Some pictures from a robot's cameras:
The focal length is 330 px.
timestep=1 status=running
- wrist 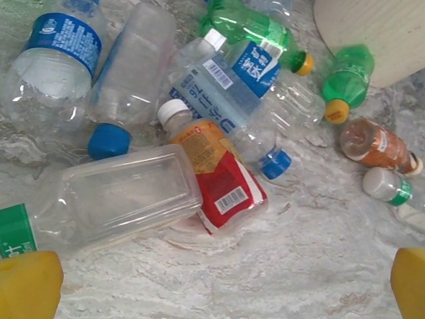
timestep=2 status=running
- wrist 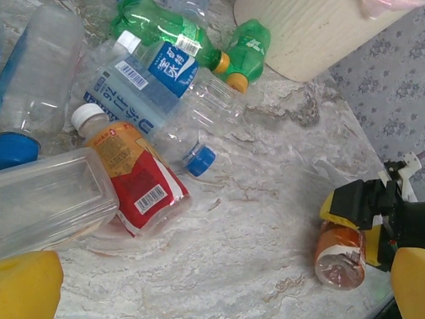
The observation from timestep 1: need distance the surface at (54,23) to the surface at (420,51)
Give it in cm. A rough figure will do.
Roughly 51 cm

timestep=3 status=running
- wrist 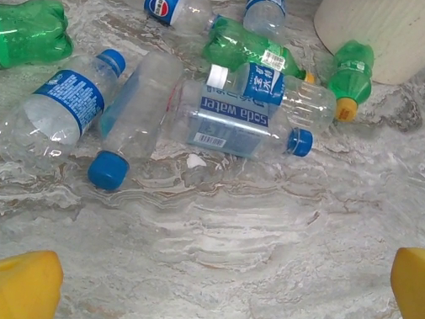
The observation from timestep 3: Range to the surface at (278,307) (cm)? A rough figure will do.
Roughly 31 cm

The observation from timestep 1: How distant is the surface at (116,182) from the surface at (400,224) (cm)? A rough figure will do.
Roughly 42 cm

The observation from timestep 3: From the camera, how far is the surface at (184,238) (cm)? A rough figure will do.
Roughly 31 cm

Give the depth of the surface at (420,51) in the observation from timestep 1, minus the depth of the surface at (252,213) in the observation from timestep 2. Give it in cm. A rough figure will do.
8 cm

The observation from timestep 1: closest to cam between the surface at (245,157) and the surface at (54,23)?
The surface at (54,23)

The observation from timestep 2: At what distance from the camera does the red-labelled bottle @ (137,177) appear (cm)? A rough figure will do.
Roughly 27 cm

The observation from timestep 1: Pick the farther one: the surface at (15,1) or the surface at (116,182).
The surface at (15,1)

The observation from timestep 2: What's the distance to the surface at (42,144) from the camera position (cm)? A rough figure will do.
Roughly 28 cm

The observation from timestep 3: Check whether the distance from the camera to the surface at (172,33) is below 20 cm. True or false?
False

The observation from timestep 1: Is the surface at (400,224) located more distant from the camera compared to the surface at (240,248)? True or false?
True

